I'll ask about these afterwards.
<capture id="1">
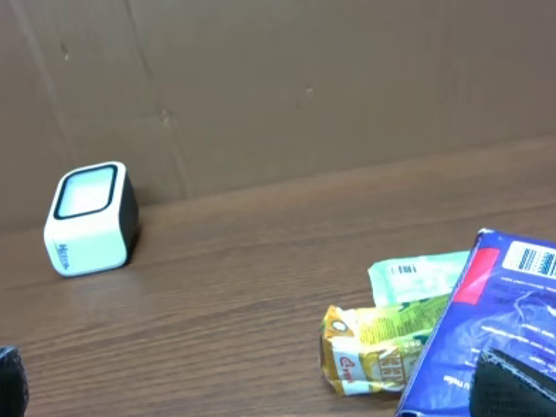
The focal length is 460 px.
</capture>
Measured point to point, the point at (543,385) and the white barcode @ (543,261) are 172 mm apart.
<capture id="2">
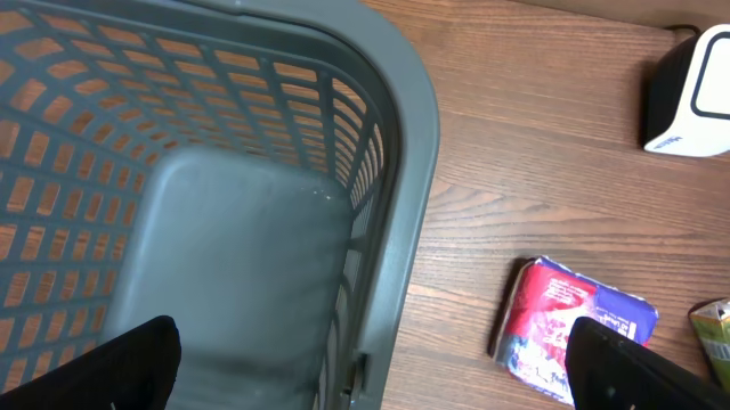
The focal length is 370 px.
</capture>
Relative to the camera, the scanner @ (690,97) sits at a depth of 385 mm.
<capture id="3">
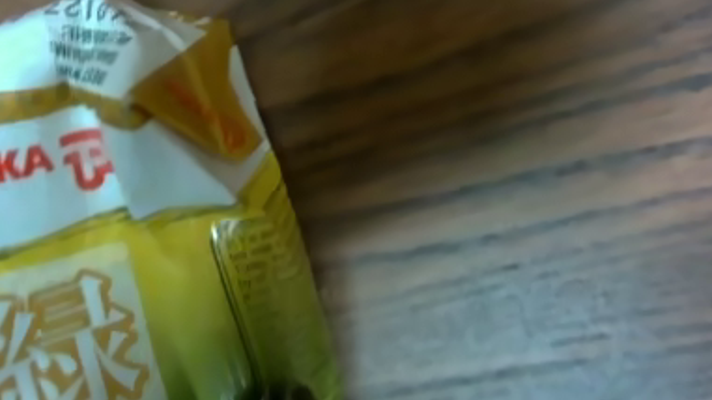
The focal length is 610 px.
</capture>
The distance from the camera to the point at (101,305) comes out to 85 mm.
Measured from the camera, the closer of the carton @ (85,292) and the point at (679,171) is the carton @ (85,292).
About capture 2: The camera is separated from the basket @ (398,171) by 150 mm.
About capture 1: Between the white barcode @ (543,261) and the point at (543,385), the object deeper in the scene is the white barcode @ (543,261).
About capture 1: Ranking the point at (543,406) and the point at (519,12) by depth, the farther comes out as the point at (519,12).
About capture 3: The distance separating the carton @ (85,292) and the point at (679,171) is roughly 95 mm.
